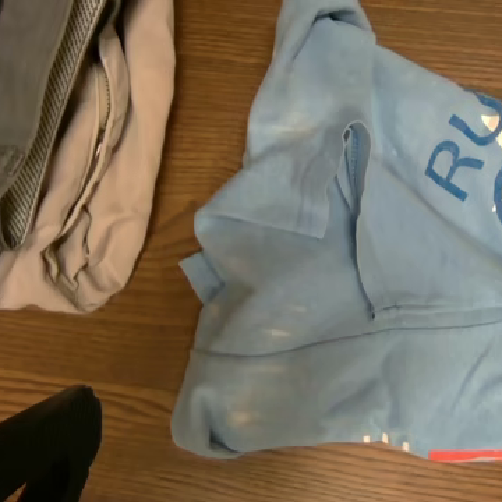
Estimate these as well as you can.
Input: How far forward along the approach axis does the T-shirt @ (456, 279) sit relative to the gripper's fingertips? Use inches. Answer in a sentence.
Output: The forward distance from the fingertips along the gripper's pointing direction to the T-shirt @ (456, 279) is 6.9 inches.
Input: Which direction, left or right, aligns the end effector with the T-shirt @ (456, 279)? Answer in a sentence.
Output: To reach the T-shirt @ (456, 279), the hand has to go right.
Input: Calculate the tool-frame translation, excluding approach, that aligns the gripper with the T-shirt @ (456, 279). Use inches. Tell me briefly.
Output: Go 3.4 inches right and 2.6 inches down.
